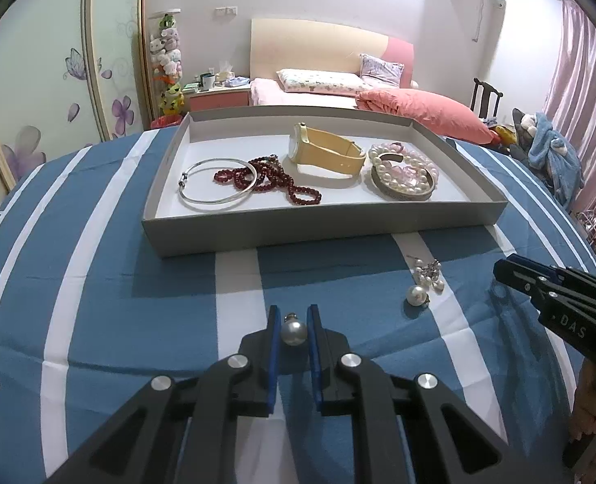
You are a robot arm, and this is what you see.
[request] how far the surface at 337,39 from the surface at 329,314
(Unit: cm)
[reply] About 227.0 centimetres
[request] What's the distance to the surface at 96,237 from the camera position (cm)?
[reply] About 16.0 centimetres
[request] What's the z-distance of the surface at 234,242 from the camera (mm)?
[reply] About 157 millimetres
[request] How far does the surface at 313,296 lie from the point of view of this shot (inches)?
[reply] About 5.7 inches
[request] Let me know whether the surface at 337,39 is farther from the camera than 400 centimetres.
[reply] No
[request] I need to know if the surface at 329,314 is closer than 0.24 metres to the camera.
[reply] Yes
